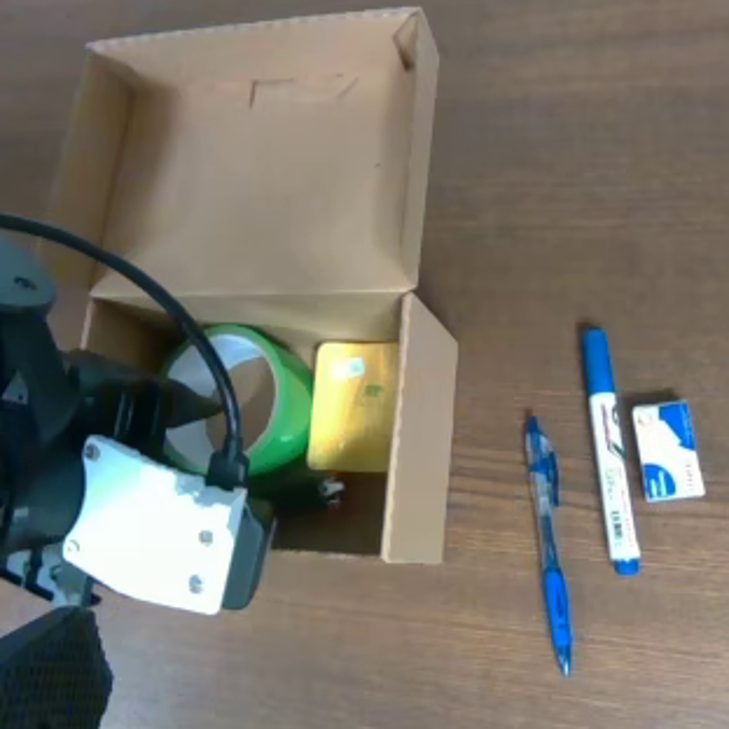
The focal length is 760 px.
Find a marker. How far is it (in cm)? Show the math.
Position in the image: (625, 547)
Opposite edges: (592, 328), (627, 573)
Size in the image = √((627 - 592)² + (573 - 328)²) = 247 px
Physical size ≈ 14.0 cm
Depth = focal length × physical size / size in the image = 760 × 14.0 / 247 = 43.1 cm
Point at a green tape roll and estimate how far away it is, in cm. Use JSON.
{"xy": [272, 391], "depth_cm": 46.6}
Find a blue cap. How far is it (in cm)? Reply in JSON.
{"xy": [594, 337], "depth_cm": 44.5}
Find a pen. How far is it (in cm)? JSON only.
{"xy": [536, 442], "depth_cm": 44.5}
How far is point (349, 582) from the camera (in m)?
0.458
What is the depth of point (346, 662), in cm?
44.7
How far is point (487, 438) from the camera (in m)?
0.460
